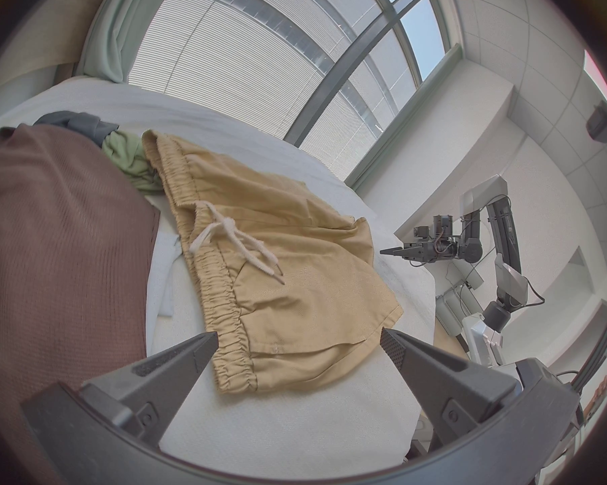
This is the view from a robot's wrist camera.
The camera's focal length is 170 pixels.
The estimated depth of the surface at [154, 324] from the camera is 0.092 m.
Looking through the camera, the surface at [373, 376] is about 0.177 m away.
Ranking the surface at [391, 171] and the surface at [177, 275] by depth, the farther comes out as the surface at [391, 171].
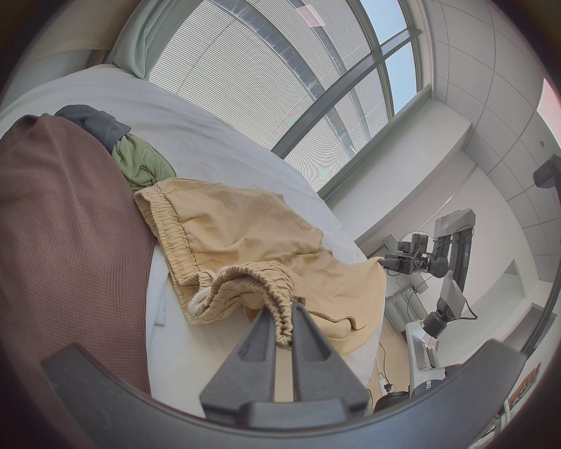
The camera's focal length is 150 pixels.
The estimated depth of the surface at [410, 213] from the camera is 2.002 m.
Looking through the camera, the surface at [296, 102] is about 1.150 m away.
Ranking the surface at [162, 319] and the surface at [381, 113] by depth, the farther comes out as the surface at [381, 113].
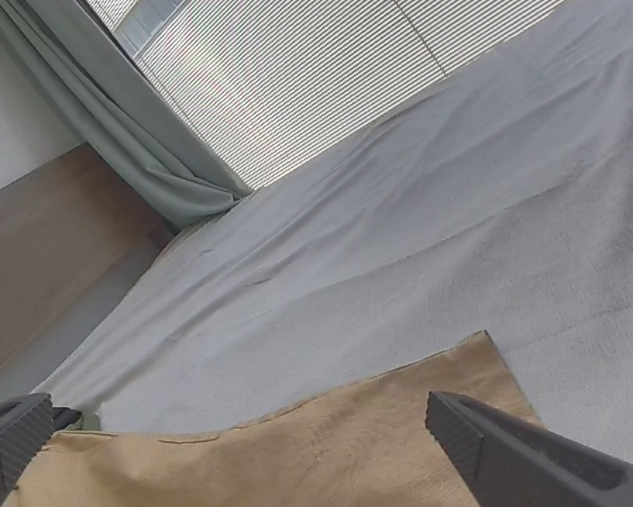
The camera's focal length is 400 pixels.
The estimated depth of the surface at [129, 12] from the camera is 1.055 m.
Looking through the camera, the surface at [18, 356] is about 0.821 m away.
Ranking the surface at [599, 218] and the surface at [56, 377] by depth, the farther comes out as the surface at [56, 377].
